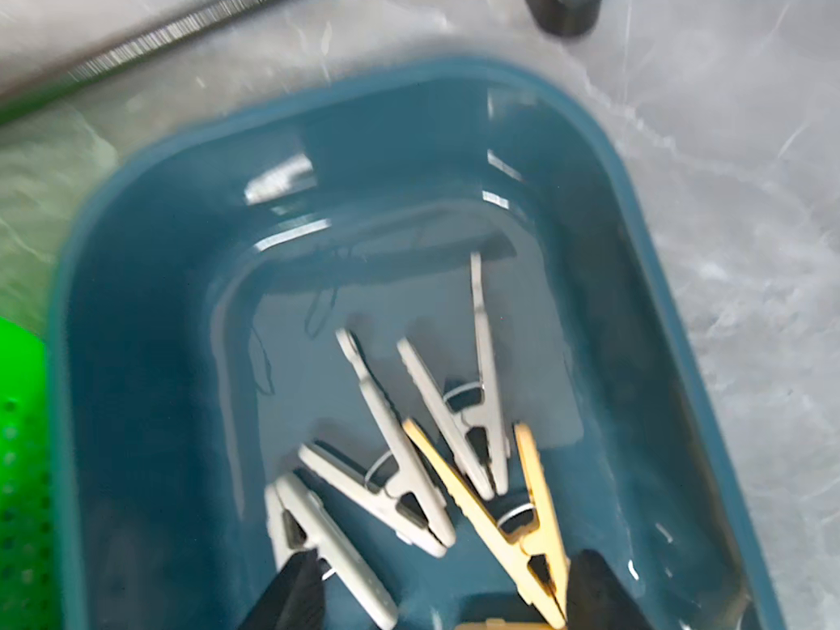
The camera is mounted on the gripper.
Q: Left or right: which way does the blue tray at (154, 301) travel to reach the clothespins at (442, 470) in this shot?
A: Right.
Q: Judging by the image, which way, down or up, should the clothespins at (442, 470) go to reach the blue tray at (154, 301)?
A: Up.
